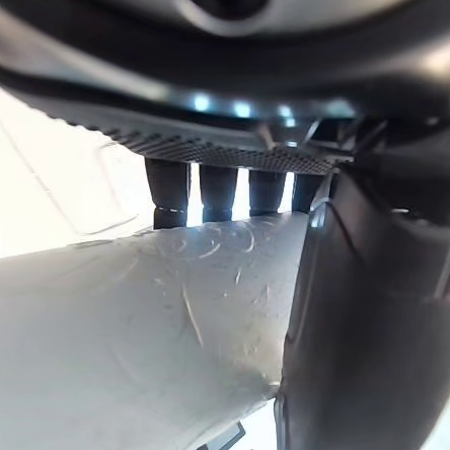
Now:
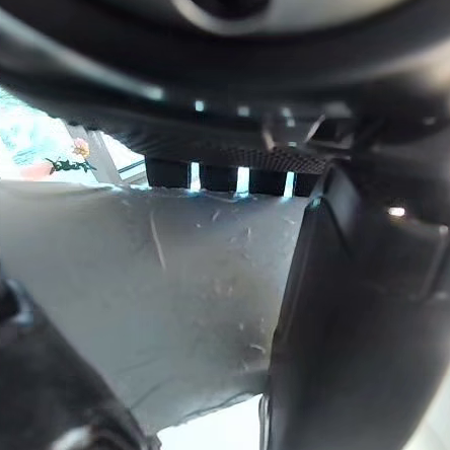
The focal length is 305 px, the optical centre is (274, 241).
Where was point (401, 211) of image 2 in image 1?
moved
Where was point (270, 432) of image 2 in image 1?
on the gripper
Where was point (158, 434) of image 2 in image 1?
out of view
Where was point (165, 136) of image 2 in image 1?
on the gripper
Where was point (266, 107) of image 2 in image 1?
on the gripper
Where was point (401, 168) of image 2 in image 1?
on the gripper
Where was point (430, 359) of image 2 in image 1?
on the gripper
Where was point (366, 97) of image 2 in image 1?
on the gripper
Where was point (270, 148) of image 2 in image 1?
on the gripper
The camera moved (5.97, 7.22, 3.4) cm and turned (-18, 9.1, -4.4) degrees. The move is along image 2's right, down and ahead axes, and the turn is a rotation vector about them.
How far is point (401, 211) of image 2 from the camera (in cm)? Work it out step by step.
In image 1: it moved, so can't triangulate
Depth by eye ~ 5.0 cm
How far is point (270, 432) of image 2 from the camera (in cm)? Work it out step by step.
In image 1: it moves with the camera, so can't triangulate
Depth by eye ~ 8.0 cm
